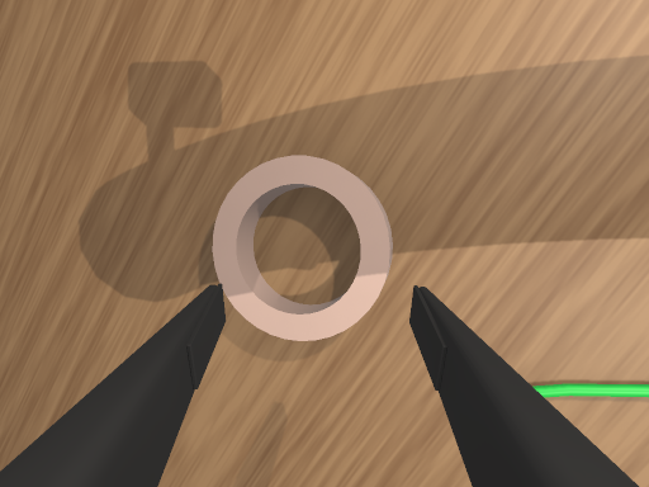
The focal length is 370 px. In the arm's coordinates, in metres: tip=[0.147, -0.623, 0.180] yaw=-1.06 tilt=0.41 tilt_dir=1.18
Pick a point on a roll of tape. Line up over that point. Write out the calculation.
Roll of tape: pixel (246, 270)
Spot straight below the gripper: (360, 265)
Offset right in the image ~ -0.069 m
Offset up in the image ~ -0.004 m
Image right, in the arm's axes = (cos(yaw), sin(yaw)) = (cos(-1.06), sin(-1.06)) = (0.489, -0.872)
Image up, in the arm's axes = (-sin(yaw), cos(yaw)) = (0.872, 0.489)
Move = offset right * image right + offset up * image up = -0.069 * (0.489, -0.872) + (-0.004) * (0.872, 0.489) = (-0.037, 0.058) m
New position = tip + move = (0.147, -0.623) + (-0.037, 0.058) = (0.110, -0.565) m
Length of the move = sqrt((-0.037)**2 + 0.058**2) = 0.069 m
Lined up to begin with (within 0.02 m)? 0.069 >= 0.02, so no
